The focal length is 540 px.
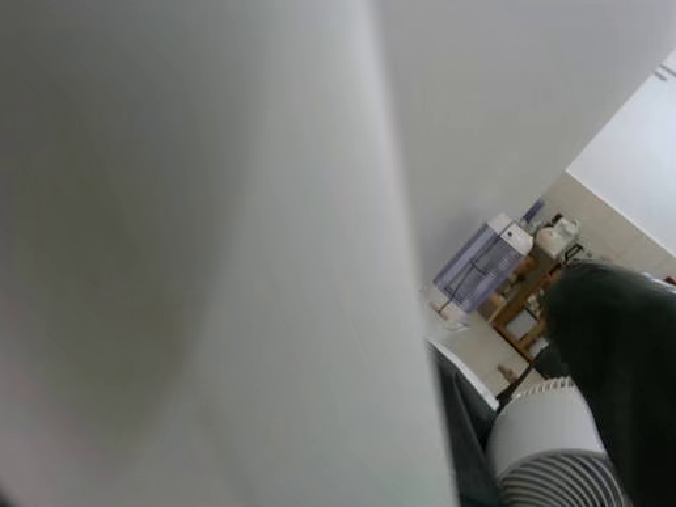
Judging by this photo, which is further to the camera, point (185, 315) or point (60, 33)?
point (60, 33)

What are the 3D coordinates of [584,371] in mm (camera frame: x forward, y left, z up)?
(84, -39, -19)

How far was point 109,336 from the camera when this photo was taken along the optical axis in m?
0.063

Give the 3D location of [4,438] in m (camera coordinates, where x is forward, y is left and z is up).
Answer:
(0.059, 0.036, -0.020)

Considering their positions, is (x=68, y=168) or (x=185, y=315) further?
(x=68, y=168)

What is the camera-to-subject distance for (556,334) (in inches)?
3.58

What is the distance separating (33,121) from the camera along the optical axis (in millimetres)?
81

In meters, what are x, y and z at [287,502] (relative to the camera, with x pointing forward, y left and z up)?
(0.061, 0.006, -0.028)

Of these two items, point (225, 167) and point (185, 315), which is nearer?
point (185, 315)

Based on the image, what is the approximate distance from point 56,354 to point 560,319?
0.246 feet

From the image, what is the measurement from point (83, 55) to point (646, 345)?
99 mm

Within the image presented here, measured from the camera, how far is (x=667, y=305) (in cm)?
7.1

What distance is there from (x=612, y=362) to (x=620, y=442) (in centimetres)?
1.2

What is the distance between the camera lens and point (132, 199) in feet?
0.255

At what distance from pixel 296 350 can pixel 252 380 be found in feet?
0.034

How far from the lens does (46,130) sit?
0.262 feet

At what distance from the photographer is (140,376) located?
0.061 m

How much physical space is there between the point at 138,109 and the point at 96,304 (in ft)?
0.128

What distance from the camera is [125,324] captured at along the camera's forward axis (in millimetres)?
63

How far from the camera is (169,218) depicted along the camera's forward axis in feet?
0.255
